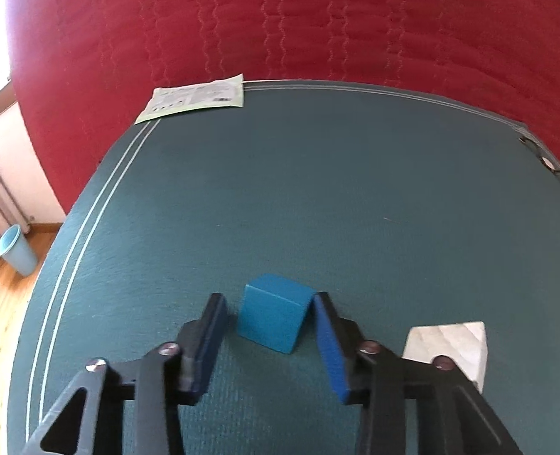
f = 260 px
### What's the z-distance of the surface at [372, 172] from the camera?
approximately 201 millimeters

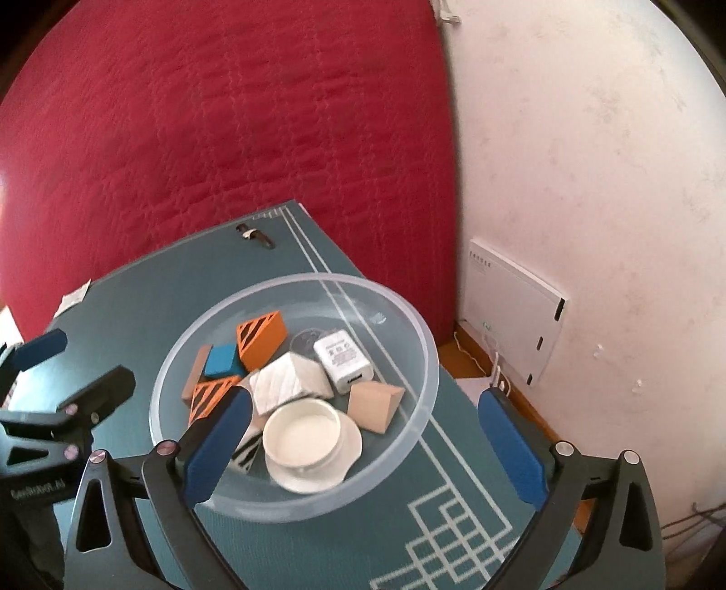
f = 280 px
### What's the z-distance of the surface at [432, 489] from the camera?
approximately 138 millimeters

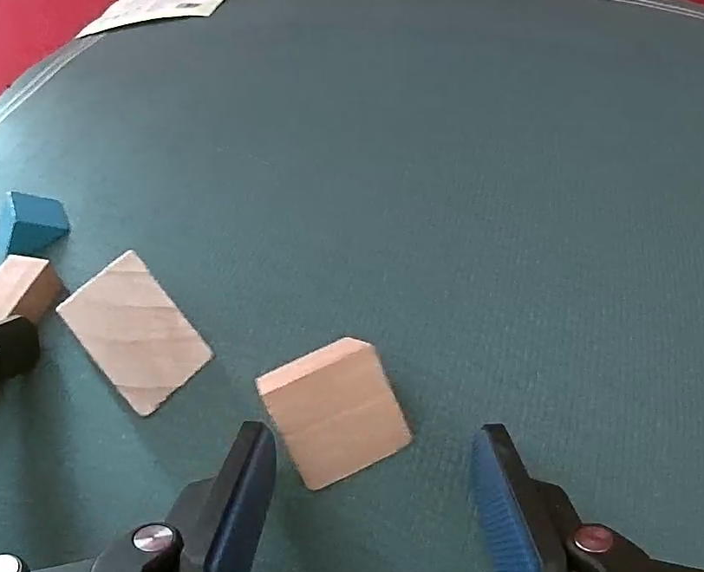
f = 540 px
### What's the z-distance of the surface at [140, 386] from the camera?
approximately 145 millimeters

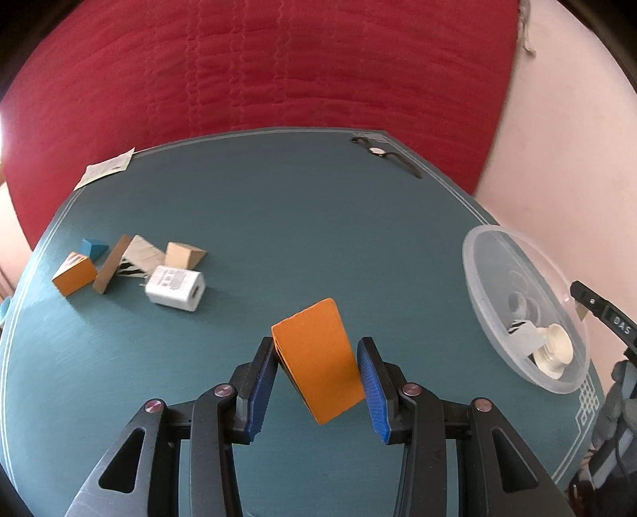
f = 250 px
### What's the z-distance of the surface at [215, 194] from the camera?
approximately 284 millimeters

